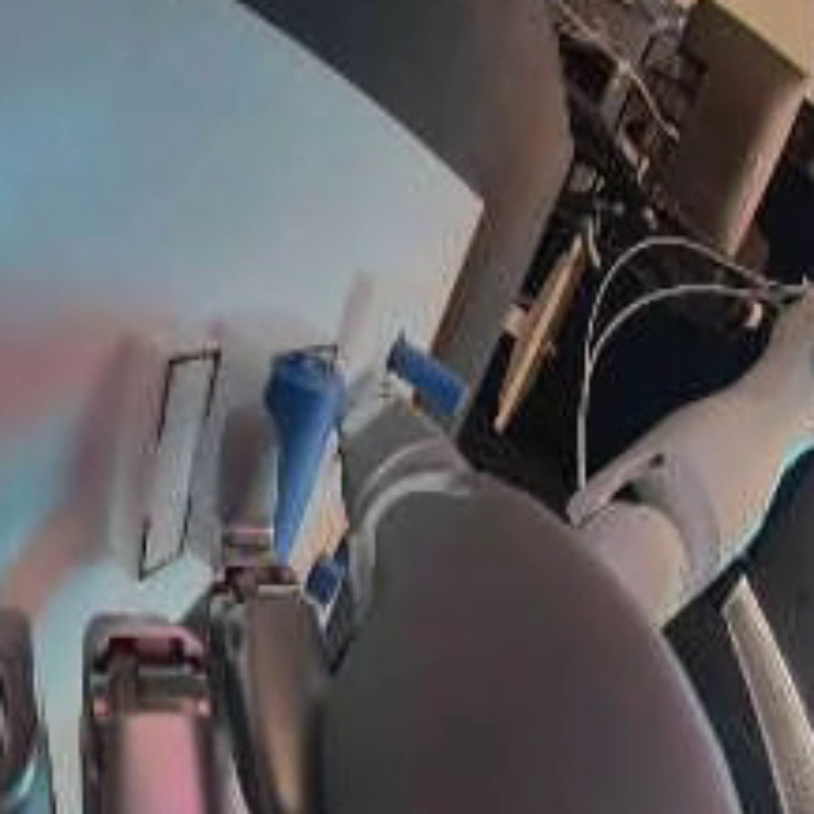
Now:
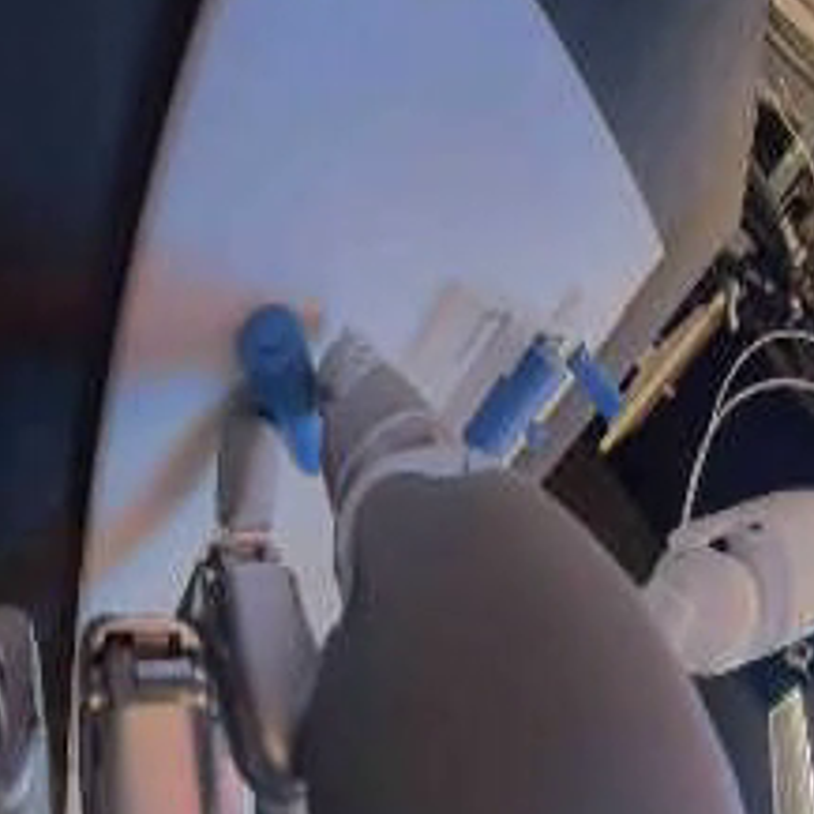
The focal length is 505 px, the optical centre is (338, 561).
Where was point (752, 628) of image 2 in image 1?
[681, 569]
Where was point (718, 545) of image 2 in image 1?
[624, 496]
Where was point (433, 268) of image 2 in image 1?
[67, 340]
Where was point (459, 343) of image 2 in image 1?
[151, 419]
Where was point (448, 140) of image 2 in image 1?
out of view
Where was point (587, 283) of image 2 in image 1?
[379, 266]
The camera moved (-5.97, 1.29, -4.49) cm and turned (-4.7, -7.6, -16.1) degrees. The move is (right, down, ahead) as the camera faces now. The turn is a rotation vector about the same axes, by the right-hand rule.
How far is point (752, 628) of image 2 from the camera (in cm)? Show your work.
Match in image 1: (681, 569)
Lens distortion: too large to triangulate
Depth by eye ≈ 34.7 cm
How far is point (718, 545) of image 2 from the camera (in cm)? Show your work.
Match in image 1: (624, 496)
Lens distortion: too large to triangulate
Depth by eye ≈ 38.0 cm
